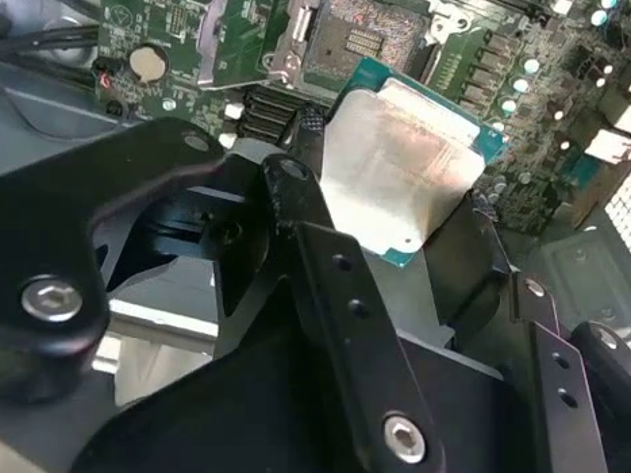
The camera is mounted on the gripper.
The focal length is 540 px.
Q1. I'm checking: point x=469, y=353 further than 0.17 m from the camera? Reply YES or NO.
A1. NO

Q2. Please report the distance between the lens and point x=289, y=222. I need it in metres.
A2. About 0.094 m

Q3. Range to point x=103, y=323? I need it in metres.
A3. About 0.065 m

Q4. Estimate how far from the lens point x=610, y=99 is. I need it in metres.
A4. About 0.292 m

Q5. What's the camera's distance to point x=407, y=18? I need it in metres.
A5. About 0.279 m

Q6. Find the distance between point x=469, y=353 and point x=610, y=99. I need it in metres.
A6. About 0.247 m

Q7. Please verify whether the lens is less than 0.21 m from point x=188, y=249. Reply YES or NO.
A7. YES

